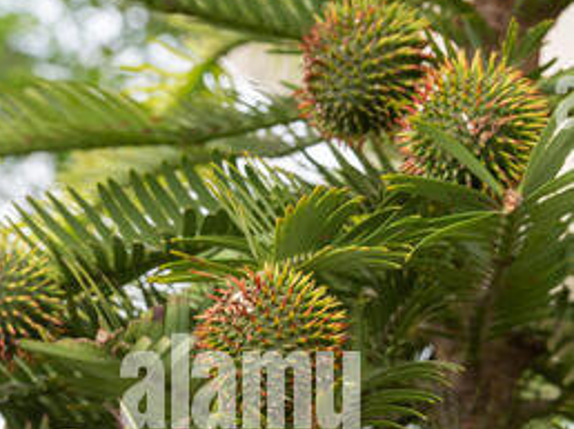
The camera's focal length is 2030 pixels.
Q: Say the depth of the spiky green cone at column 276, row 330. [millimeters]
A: 1256 millimeters
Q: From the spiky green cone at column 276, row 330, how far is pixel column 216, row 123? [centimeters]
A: 52.0 centimeters
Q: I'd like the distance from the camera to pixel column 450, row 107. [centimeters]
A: 134.8 centimeters
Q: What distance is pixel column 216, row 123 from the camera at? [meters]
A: 1.735 meters
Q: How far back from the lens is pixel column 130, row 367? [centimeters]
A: 138.6 centimeters
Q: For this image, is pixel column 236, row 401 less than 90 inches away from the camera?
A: Yes
